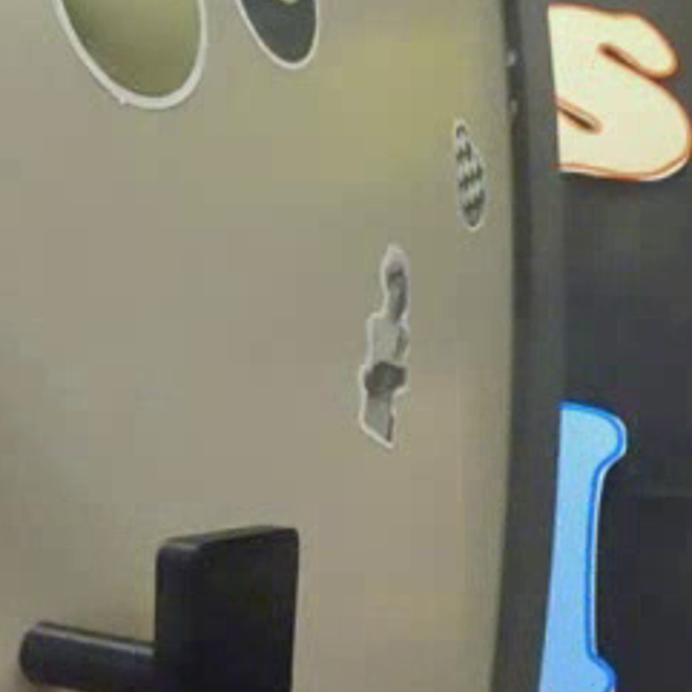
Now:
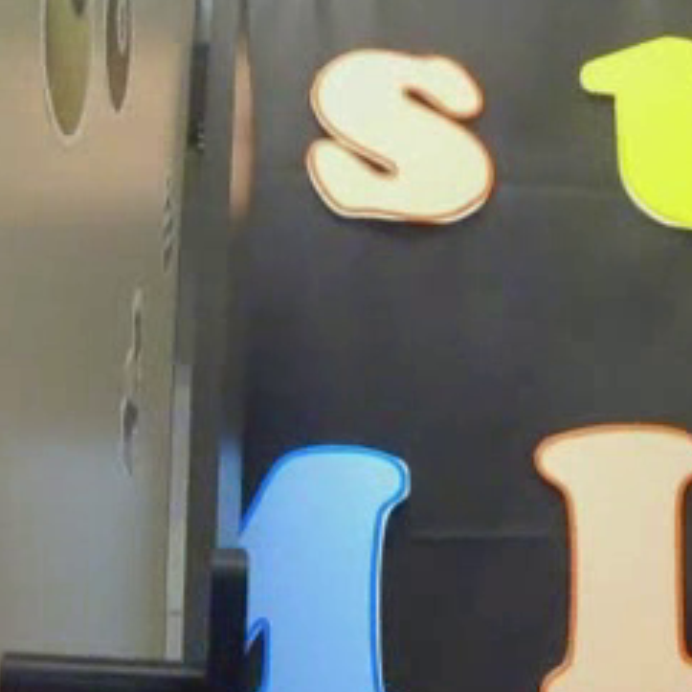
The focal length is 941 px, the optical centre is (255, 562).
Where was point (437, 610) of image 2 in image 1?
[649, 570]
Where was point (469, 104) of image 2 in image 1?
[663, 64]
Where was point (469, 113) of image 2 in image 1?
[664, 73]
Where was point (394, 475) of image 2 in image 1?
[612, 433]
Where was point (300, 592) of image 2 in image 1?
hidden
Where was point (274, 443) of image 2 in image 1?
hidden
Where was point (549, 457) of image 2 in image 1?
out of view
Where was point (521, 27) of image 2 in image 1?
out of view
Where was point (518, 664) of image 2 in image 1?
out of view
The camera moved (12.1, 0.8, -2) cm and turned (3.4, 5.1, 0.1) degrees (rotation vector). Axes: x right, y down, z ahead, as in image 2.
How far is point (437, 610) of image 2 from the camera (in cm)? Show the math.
Same point in image 1: (649, 570)
Lens distortion: too large to triangulate
Estimated depth ≈ 85.3 cm
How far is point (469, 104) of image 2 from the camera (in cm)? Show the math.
Same point in image 1: (663, 64)
Lens distortion: too large to triangulate
Estimated depth ≈ 84.4 cm
